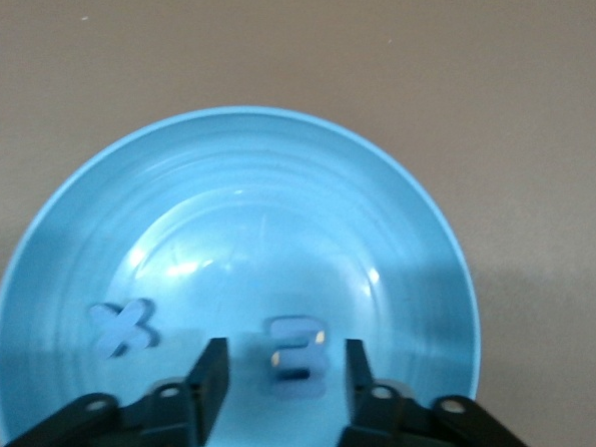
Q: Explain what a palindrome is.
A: A palindrome is a word or phrase that reads the same forwards and backwards.
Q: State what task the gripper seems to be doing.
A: It seems to be picking up or placing a small letter-shaped piece.
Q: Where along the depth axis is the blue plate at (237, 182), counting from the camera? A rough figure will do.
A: Approximately 184 mm.
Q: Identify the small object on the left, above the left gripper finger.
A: It is a blue piece shaped like the letter X.
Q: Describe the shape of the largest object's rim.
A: Its rim is round.
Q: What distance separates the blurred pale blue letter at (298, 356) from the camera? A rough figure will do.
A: Approximately 177 mm.
